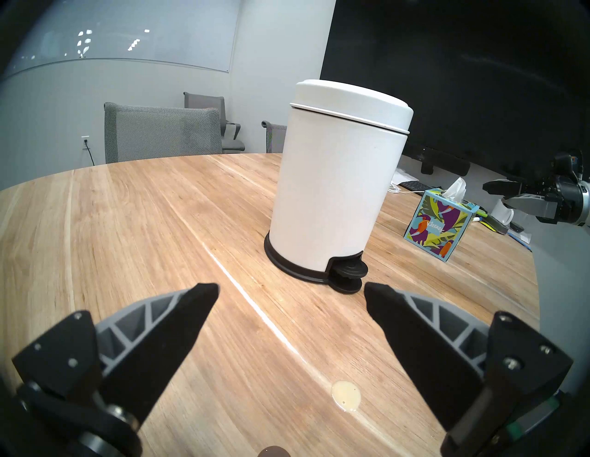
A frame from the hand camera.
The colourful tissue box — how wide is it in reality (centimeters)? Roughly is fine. 11 centimetres
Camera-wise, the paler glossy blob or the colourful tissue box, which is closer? the paler glossy blob
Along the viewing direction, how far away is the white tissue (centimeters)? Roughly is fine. 45 centimetres
